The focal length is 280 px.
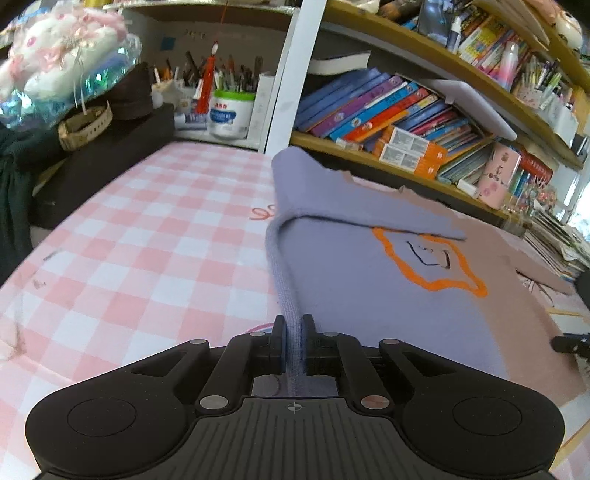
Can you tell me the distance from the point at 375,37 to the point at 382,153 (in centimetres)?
27.9

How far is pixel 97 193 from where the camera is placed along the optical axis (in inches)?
9.70

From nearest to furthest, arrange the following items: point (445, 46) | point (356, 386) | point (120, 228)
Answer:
point (356, 386) → point (120, 228) → point (445, 46)

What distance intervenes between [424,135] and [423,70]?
0.173 metres

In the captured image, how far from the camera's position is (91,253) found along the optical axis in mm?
175

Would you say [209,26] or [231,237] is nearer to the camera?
[231,237]

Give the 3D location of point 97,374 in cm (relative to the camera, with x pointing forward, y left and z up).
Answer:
(10.8, 10.5, -6.3)

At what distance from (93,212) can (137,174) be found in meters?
0.107

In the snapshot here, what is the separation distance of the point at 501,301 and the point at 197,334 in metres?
0.323

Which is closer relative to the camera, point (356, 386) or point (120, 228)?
point (356, 386)

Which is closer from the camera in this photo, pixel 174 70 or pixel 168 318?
pixel 168 318

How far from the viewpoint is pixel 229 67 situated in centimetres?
54.8

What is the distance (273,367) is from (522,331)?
281mm

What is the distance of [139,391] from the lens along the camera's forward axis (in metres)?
0.058

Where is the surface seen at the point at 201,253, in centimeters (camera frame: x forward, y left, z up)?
(21.3, 7.6, 0.1)

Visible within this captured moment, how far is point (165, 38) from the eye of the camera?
0.538 meters

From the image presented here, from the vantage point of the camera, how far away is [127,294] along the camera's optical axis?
0.519 feet

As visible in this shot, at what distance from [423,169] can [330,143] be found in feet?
0.691

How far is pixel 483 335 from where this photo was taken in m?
0.183

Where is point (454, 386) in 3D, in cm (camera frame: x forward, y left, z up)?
(6.1, -4.4, -3.6)

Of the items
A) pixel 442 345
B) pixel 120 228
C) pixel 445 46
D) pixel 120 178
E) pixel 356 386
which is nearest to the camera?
pixel 356 386

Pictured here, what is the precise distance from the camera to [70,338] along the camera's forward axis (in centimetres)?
11.7

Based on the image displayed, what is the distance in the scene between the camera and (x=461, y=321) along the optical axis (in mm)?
197
